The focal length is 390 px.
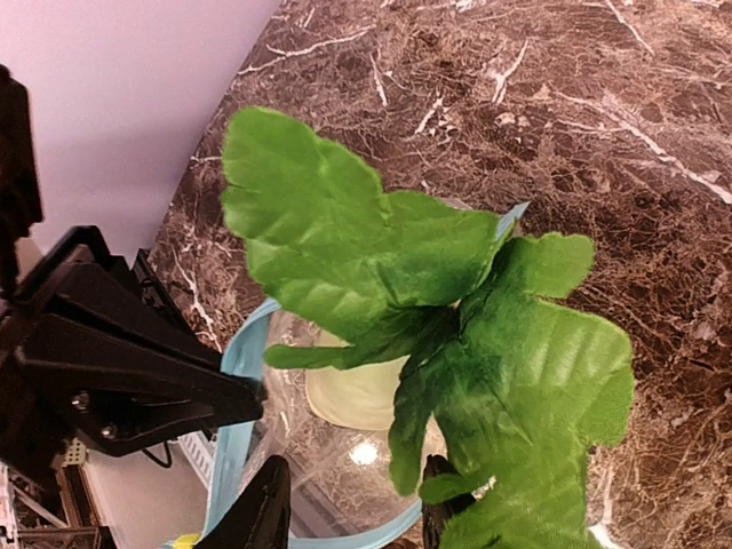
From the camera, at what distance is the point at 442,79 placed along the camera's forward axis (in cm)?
31.2

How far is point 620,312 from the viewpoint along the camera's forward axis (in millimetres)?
193

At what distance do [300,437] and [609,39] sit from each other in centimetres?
41.4

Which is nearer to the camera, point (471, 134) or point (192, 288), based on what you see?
point (471, 134)

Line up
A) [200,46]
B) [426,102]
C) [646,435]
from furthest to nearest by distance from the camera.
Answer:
[200,46] > [426,102] > [646,435]

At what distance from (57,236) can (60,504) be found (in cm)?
358.0

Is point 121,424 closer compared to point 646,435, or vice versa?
point 121,424

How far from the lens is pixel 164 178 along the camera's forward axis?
0.610 meters

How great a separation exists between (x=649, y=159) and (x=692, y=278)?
81 mm

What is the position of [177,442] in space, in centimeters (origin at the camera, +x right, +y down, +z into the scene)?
(-22.4, 21.0, 42.9)

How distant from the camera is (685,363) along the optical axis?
0.531 feet

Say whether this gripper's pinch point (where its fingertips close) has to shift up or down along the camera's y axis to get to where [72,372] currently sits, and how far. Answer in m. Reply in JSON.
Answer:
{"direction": "up", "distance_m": 0.023}

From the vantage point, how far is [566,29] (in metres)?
0.245

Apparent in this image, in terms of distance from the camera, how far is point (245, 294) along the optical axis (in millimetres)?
406

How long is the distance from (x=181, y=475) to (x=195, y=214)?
0.355 metres

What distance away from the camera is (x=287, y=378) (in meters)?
0.336

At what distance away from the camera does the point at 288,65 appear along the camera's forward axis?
1.556 feet

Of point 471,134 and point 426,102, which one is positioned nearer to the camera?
point 471,134

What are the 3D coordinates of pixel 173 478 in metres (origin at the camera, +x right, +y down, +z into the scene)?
(-0.237, 0.264, 0.424)

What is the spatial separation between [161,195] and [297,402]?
48.3cm

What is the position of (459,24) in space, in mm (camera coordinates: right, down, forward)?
(99, -239, 313)

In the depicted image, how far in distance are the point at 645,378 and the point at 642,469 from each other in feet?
0.175

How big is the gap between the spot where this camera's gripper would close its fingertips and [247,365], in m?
0.046

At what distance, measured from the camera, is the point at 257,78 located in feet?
1.704

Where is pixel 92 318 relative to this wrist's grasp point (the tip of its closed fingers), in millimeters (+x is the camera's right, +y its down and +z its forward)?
(-86, -38, 14)

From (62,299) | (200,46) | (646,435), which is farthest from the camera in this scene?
(200,46)

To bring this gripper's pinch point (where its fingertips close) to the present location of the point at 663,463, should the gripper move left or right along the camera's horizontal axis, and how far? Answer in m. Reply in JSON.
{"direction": "right", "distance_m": 0.173}
